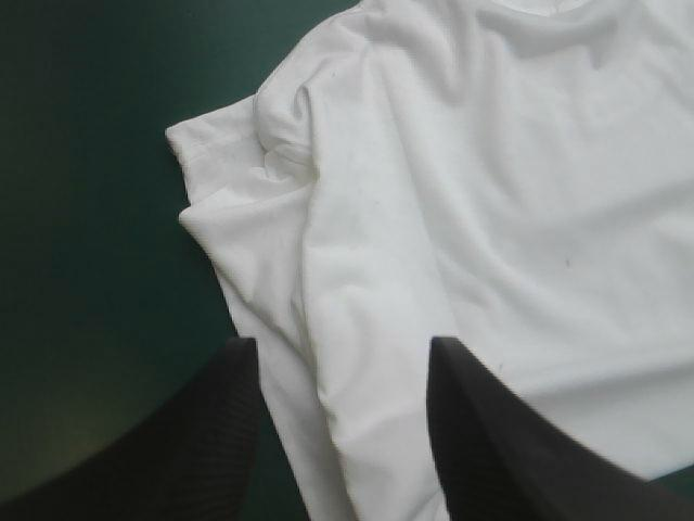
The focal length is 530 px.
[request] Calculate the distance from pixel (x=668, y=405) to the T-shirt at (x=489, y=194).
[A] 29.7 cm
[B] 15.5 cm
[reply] B
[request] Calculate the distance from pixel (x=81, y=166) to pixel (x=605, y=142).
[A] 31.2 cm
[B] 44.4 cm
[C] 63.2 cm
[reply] A
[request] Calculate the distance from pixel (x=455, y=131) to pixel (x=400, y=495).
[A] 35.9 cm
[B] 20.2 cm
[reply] B
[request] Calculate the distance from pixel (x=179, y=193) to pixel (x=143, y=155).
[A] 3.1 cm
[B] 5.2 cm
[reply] A
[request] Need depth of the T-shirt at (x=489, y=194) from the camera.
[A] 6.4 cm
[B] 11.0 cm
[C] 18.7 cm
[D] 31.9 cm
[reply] D
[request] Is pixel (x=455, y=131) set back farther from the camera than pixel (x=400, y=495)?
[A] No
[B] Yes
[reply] B
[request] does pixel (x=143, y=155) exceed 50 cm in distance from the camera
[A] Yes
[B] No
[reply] B
